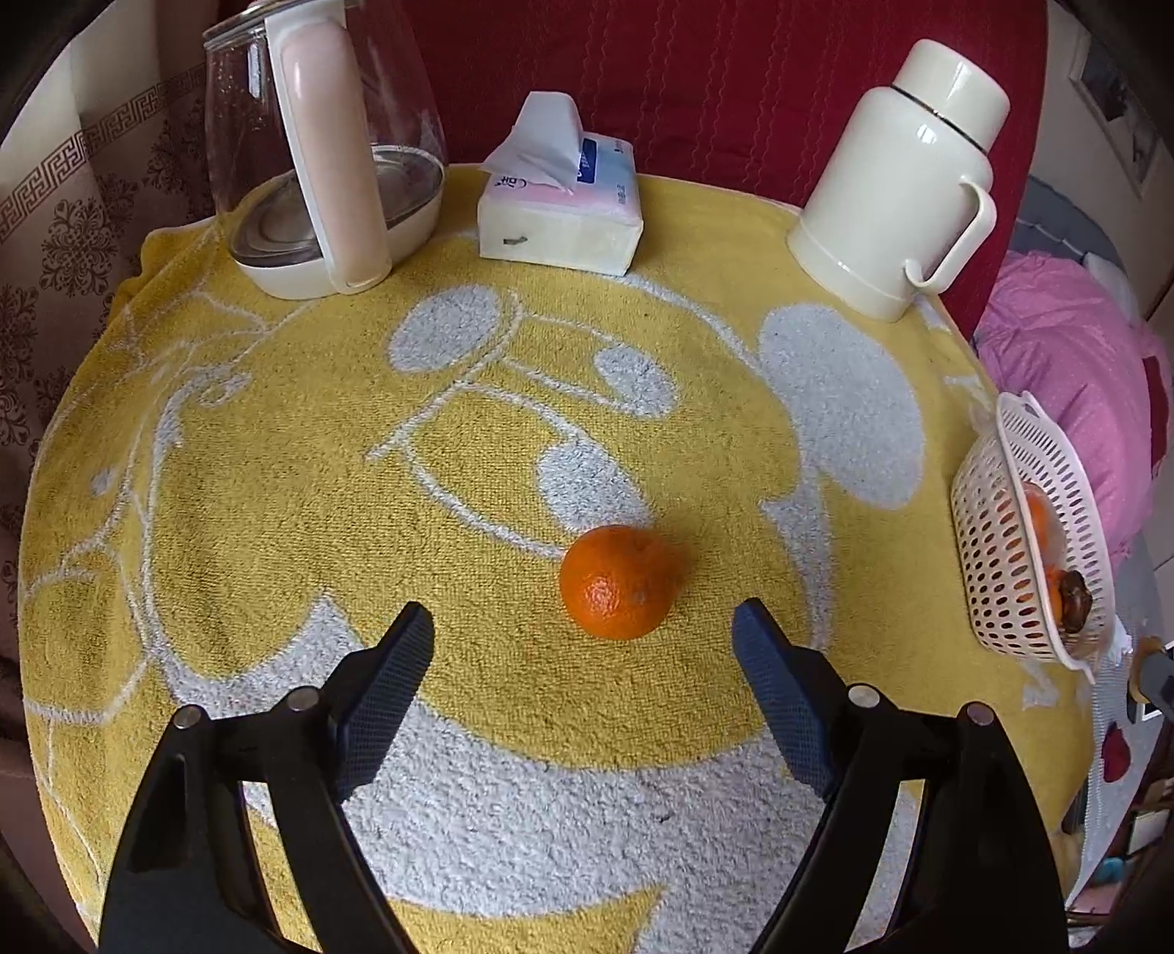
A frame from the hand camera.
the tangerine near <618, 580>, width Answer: Something like 4.0 centimeters.
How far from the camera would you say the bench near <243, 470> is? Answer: That's 15.9 centimeters.
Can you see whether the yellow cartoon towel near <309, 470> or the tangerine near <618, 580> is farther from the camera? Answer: The yellow cartoon towel is the more distant one.
